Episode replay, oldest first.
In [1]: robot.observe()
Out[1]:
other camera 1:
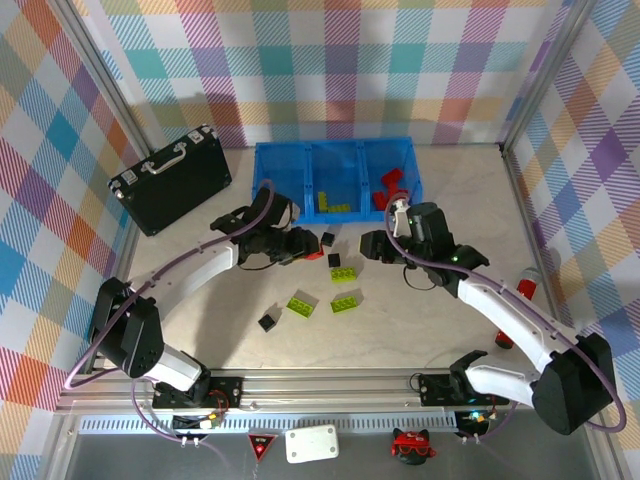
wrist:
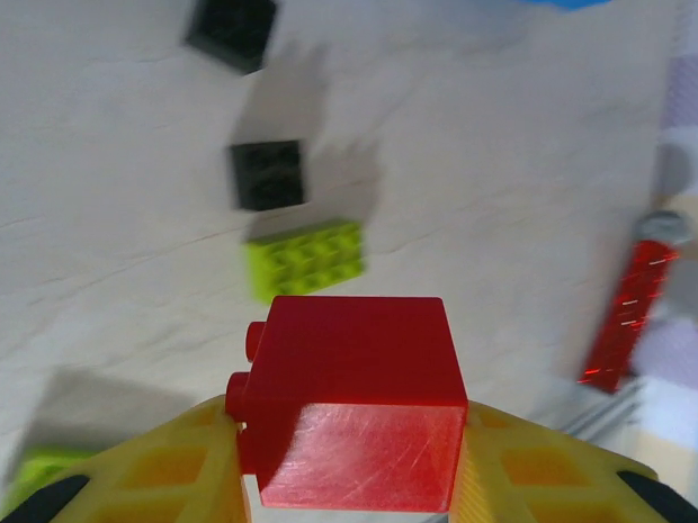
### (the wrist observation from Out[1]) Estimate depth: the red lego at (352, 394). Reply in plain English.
Depth: 3.0 in.

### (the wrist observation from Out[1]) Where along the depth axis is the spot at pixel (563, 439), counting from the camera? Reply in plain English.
2.9 in or so.

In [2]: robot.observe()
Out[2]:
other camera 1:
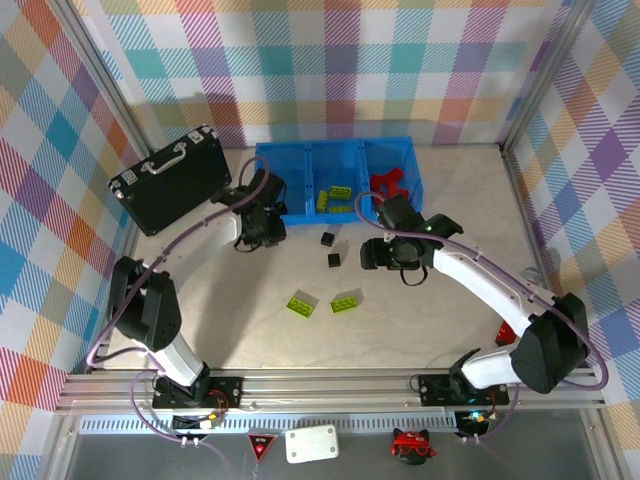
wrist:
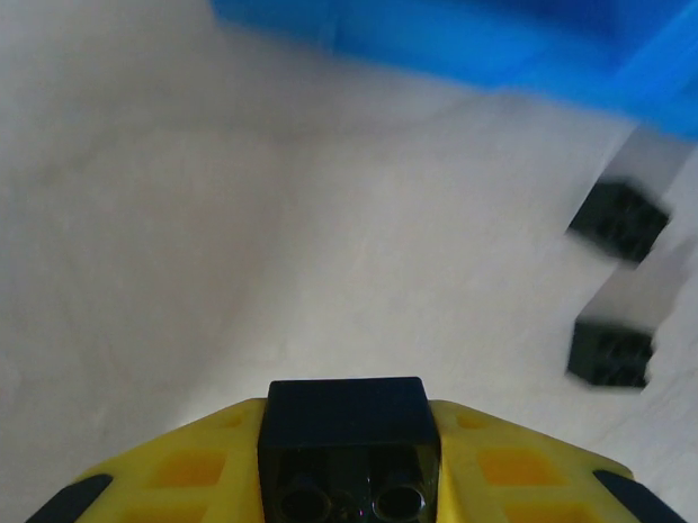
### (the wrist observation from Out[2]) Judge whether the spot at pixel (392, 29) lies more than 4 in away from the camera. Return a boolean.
true

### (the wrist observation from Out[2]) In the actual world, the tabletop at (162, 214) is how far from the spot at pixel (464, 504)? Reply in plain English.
About 6.9 in apart.

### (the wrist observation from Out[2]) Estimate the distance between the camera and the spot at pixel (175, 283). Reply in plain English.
Looks like 7.8 in.

